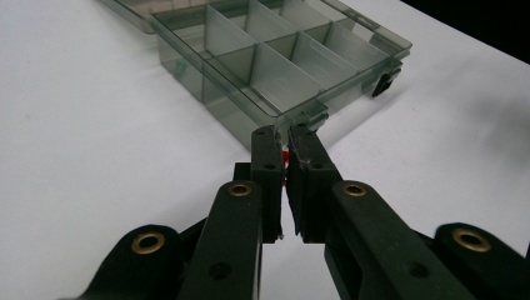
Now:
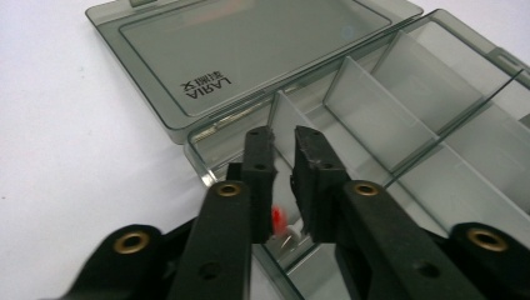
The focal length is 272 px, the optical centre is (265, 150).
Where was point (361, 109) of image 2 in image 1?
[264, 30]
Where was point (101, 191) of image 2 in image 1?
[95, 65]
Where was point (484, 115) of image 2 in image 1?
[334, 31]
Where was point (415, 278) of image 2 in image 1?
on the gripper
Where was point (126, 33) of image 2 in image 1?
out of view
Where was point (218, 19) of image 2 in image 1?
out of view
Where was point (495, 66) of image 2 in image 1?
[347, 16]
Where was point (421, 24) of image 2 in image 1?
out of view
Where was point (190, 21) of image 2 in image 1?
out of view
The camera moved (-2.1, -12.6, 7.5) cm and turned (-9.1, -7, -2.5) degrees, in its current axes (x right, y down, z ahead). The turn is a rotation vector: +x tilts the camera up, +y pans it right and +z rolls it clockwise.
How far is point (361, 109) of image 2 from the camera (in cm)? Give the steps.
Same point in image 1: (264, 30)
Lens distortion: small
Without the rotation = (264, 30) rotated by (9.1, 7, 2.5) degrees = (306, -27)
Parallax in y = -27 − 109 = -136 px
Pixels from centre = -27 − 150 = -177 px
Depth = (focal length × move down − pixels from centre × move ahead) / parallax = (272 × (-12.6) − (-177) × 7.5) / (-136) = (-3427.2 − (-1327.5)) / (-136) = -2099.7 / (-136) = 15.4 cm
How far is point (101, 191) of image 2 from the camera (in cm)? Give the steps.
Same point in image 1: (95, 65)
Lens distortion: small
Without the rotation = (95, 65) rotated by (9.1, 7, 2.5) degrees = (134, 15)
Parallax in y = 15 − 191 = -176 px
Pixels from centre = 15 − 150 = -135 px
Depth = (focal length × move down − pixels from centre × move ahead) / parallax = (272 × (-12.6) − (-135) × 7.5) / (-176) = (-3427.2 − (-1012.5)) / (-176) = -2414.7 / (-176) = 13.7 cm
